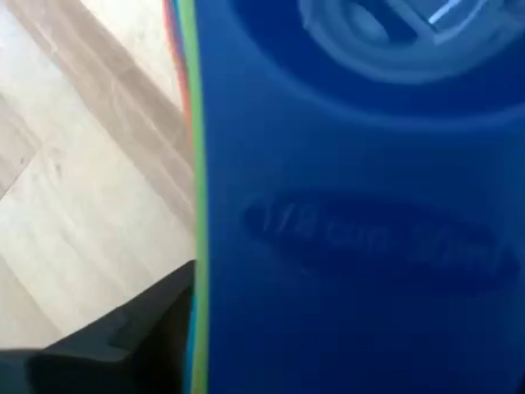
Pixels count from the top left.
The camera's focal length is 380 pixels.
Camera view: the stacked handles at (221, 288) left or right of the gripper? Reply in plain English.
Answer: Pretty sure it's left.
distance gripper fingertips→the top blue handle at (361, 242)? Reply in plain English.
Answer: roughly 6.2 cm
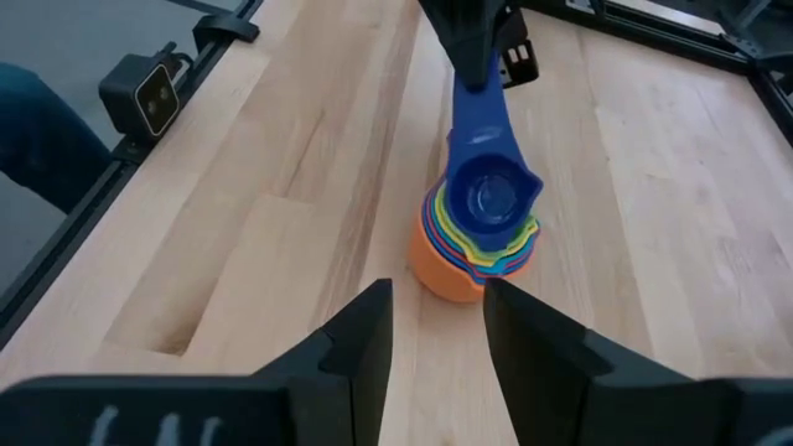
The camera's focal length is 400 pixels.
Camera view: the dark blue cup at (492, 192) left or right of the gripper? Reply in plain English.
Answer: Pretty sure it's right.
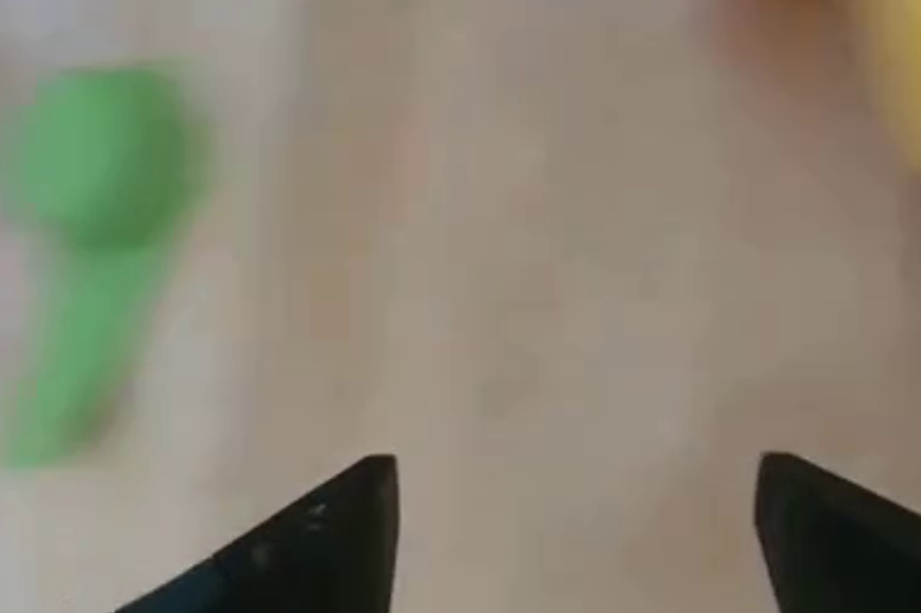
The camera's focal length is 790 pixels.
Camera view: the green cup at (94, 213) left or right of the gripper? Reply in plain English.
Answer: Pretty sure it's left.
